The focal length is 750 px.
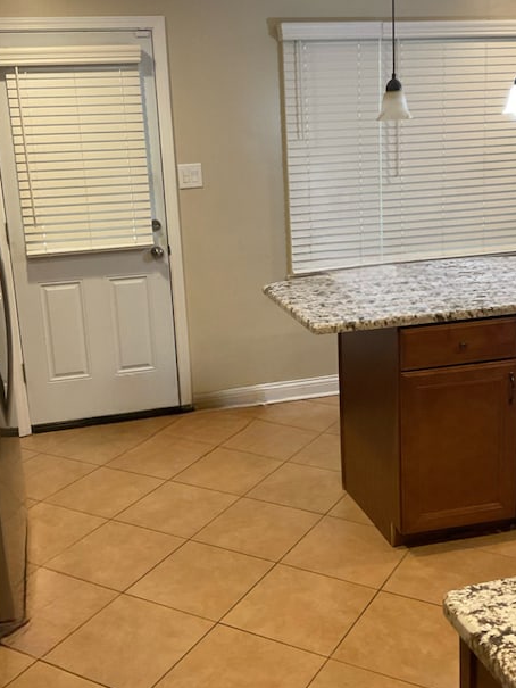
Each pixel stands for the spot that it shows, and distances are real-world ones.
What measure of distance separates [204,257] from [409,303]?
1.73 m

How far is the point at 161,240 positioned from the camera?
400 cm

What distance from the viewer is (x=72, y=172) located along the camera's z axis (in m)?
3.80

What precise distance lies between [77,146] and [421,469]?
2.37 metres

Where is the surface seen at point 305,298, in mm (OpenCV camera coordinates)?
(171, -165, 2715)

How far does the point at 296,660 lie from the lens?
2185 millimetres

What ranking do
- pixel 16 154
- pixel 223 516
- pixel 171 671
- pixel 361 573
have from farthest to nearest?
pixel 16 154
pixel 223 516
pixel 361 573
pixel 171 671

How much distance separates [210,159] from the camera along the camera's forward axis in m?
3.96

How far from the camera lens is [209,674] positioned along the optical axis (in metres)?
2.15

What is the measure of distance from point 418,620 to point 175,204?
2460 millimetres

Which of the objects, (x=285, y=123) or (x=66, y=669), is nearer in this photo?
(x=66, y=669)

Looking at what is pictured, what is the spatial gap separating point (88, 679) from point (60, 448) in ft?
5.87

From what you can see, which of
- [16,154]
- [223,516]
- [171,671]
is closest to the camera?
[171,671]

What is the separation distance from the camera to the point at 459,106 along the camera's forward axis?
13.9 ft

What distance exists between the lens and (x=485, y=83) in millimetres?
4224

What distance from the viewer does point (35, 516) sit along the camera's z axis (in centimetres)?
312

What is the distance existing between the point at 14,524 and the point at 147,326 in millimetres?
1717

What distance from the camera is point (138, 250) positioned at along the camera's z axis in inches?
157

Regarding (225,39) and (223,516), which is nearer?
(223,516)

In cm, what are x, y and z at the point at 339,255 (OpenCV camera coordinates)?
(46, -50, 424)

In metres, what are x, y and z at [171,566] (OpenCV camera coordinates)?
(-0.31, 0.79, 2.71)

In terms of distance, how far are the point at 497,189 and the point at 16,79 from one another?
2.74m

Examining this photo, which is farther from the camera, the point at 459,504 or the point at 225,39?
the point at 225,39
